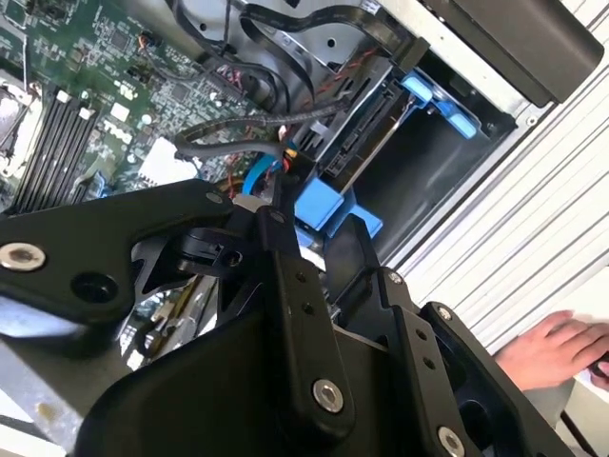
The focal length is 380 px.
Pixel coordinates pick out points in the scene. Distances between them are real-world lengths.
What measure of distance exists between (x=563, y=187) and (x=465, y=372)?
346 mm

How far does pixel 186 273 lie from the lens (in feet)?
0.37

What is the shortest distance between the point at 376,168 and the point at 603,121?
212 millimetres

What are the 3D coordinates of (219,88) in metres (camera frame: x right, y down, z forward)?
(-0.071, -0.117, 0.316)

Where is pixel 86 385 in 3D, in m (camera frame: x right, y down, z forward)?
(-0.037, 0.027, 0.063)

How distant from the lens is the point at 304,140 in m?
0.26

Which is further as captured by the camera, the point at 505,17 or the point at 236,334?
the point at 505,17

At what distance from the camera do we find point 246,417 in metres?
0.06

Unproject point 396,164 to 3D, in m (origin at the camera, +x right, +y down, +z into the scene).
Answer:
(0.074, -0.049, 0.298)

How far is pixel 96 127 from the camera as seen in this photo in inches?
13.20

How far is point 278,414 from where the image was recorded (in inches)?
2.57

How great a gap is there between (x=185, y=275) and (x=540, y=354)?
63.6 centimetres

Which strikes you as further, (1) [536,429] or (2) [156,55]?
(2) [156,55]

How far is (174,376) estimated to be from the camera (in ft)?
0.21

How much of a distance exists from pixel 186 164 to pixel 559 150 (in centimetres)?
34.8

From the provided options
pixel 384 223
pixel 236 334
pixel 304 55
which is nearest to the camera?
pixel 236 334

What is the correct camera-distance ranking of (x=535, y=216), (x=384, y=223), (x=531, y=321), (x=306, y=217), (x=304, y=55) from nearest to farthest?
(x=306, y=217), (x=384, y=223), (x=304, y=55), (x=535, y=216), (x=531, y=321)

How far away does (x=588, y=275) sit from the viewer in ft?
1.35

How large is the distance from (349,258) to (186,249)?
0.06 meters

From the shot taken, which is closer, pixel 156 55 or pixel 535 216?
pixel 156 55

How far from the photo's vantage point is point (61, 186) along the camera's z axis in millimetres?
358

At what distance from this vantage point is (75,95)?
0.32 meters

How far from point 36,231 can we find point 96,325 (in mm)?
23
